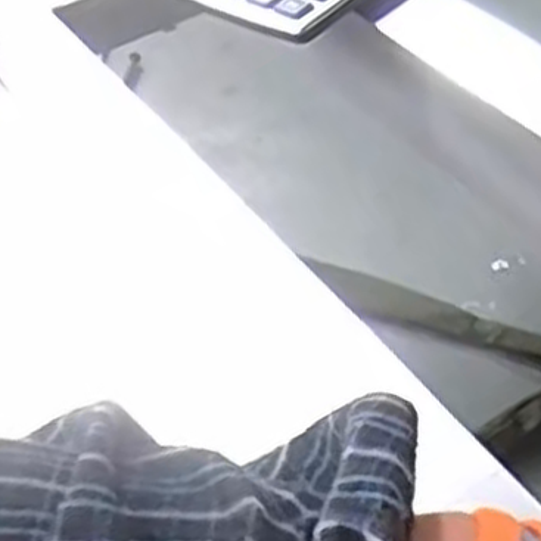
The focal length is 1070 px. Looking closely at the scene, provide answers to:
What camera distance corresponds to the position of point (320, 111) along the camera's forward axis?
5.302ft

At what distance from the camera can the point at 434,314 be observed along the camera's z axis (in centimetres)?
127.3

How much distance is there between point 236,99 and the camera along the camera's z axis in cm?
168.9

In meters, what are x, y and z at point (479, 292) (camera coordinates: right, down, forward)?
(0.271, 0.029, 1.363)

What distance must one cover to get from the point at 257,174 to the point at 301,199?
0.285 feet

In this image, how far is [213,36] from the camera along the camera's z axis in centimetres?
164.1

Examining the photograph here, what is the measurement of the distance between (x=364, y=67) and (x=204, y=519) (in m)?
1.285

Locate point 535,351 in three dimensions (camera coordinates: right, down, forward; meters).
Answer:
(0.311, 0.095, 1.231)

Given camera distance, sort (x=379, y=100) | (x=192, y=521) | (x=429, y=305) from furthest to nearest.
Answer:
(x=379, y=100)
(x=429, y=305)
(x=192, y=521)

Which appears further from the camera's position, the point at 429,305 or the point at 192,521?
the point at 429,305

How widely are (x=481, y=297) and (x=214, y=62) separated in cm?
59.4

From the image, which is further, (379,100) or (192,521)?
(379,100)

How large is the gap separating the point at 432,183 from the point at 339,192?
0.212m

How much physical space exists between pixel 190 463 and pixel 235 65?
1401 mm

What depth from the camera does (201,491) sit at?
300 mm

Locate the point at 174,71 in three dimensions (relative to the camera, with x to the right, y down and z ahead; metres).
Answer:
(-0.154, -0.323, 1.741)

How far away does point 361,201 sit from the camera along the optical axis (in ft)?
5.206

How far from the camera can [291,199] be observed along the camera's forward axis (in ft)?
5.572

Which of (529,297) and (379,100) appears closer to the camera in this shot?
(529,297)

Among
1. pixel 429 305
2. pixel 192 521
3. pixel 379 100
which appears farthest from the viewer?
pixel 379 100

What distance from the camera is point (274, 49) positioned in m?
1.606

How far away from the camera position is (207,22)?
162.5 centimetres

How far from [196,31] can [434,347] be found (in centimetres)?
65.2
